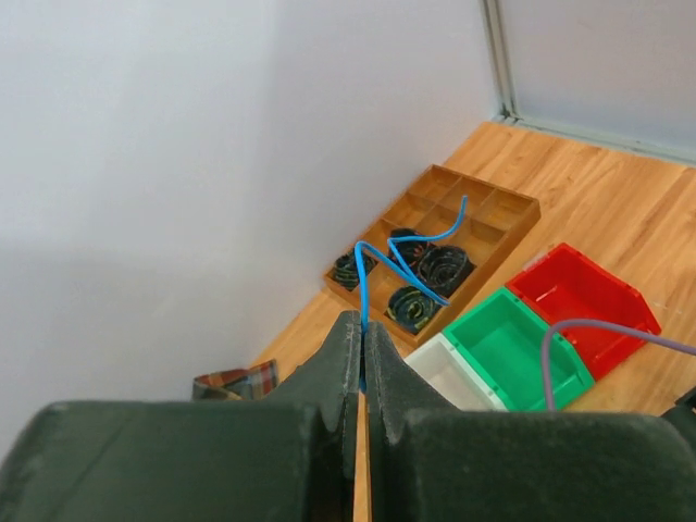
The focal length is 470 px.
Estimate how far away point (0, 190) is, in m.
0.547
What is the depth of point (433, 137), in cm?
101.5
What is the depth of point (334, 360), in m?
0.103
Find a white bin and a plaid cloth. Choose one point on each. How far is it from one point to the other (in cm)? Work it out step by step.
White bin: pixel (438, 363), depth ≈ 73.7 cm
Plaid cloth: pixel (233, 385), depth ≈ 87.3 cm
Gap in the image plane ≈ 36.8 cm
Depth gap = 87.3 - 73.7 = 13.6 cm
Total distance = √(gap in the image plane² + depth gap²) = √(36.8² + 13.6²) = 39.2 cm
